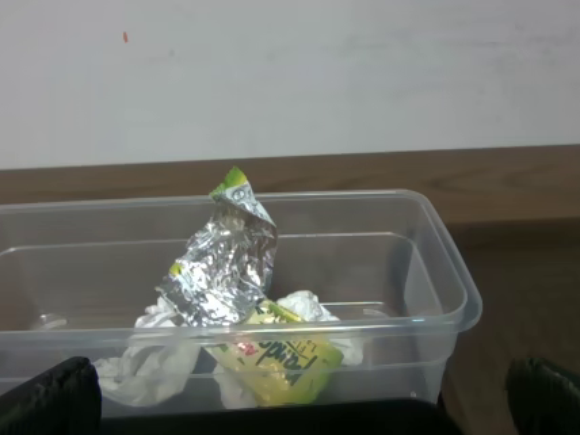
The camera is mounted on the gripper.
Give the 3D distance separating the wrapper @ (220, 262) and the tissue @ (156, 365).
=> ~88 mm
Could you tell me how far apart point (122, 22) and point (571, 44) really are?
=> ~556 mm
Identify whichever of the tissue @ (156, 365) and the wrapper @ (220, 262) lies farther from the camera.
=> the wrapper
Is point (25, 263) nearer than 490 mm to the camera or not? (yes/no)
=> yes
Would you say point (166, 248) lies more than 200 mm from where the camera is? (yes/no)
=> yes
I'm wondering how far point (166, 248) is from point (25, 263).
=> ~106 mm
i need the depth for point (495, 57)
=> ~551 mm
